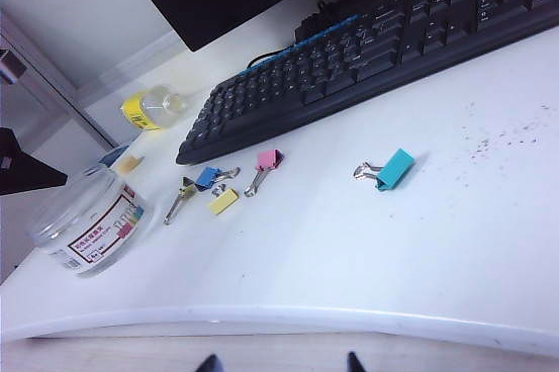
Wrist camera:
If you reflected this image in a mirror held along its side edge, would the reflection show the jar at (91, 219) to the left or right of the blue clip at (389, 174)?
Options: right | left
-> right
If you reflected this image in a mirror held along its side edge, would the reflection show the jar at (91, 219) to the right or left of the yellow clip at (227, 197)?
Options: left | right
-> right
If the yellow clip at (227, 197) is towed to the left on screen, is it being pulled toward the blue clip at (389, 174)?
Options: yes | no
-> no
